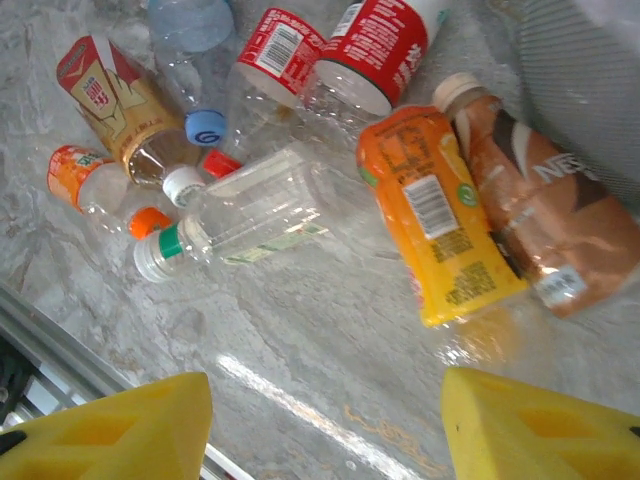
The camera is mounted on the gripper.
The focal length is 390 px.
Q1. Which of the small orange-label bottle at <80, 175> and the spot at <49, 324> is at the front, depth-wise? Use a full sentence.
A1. Of the small orange-label bottle at <80, 175> and the spot at <49, 324>, the lower depth value goes to the small orange-label bottle at <80, 175>.

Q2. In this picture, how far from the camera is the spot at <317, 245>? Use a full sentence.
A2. From the lens, the spot at <317, 245> is about 30 centimetres away.

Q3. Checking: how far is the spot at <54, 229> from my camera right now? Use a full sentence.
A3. The distance from the camera to the spot at <54, 229> is 41 centimetres.

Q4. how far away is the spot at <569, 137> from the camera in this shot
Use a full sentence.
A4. The distance between the lens and the spot at <569, 137> is 21 centimetres.

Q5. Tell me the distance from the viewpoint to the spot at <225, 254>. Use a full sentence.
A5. The camera is separated from the spot at <225, 254> by 28 centimetres.

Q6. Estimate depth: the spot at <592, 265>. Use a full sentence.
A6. In camera coordinates, the spot at <592, 265> has a depth of 18 centimetres.

